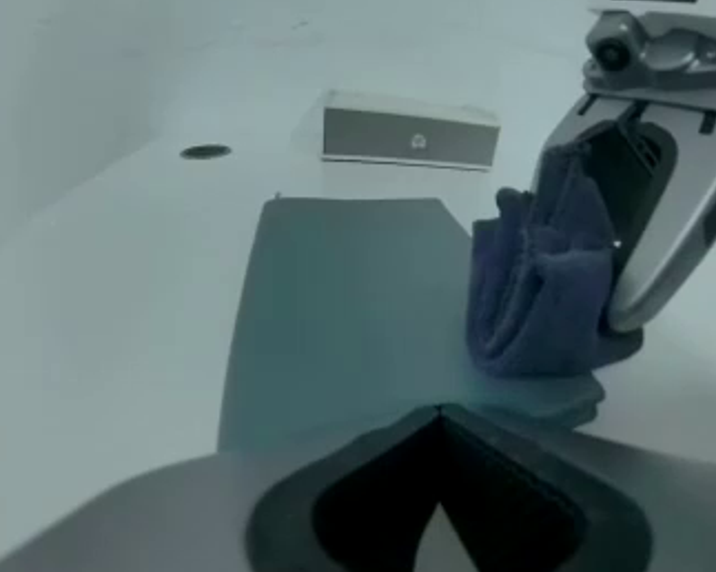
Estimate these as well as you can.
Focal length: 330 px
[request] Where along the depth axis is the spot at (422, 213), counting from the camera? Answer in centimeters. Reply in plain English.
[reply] In camera coordinates, the spot at (422, 213) has a depth of 25.6 centimeters.
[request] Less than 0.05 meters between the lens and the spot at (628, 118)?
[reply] no
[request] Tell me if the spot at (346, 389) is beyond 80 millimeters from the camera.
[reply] yes
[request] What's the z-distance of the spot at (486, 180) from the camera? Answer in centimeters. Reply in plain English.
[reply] The camera is separated from the spot at (486, 180) by 39.9 centimeters.
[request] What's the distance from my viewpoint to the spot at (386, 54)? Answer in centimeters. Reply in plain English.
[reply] From the viewpoint of this photo, the spot at (386, 54) is 46.6 centimeters away.
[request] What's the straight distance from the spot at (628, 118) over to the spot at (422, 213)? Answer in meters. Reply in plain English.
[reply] The spot at (422, 213) lies at a distance from the spot at (628, 118) of about 0.164 meters.
